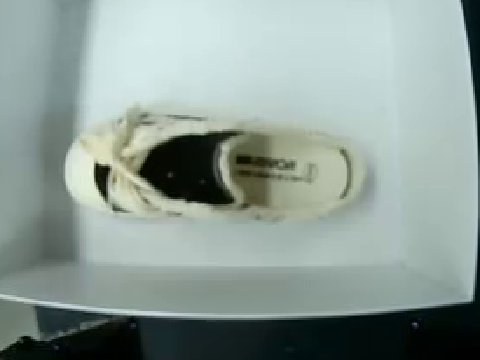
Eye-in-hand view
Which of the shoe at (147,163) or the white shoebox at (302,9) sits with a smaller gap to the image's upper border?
The white shoebox
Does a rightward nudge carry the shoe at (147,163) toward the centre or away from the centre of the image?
Toward the centre
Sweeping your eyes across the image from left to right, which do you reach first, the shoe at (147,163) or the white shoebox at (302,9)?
The shoe
